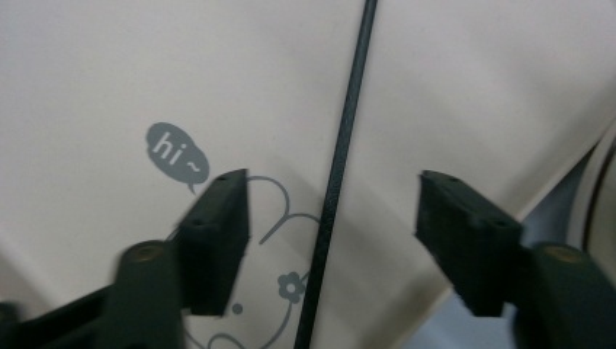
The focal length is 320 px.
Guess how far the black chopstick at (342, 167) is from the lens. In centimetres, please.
Approx. 12.9 centimetres.

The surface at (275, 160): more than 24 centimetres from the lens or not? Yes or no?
No.

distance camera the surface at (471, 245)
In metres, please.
Approx. 0.074 metres.

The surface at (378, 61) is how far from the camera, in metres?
Approx. 0.130 metres.

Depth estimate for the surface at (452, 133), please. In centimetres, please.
Approx. 12.9 centimetres.

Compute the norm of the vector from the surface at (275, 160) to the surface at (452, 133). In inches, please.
Approx. 2.9 inches.

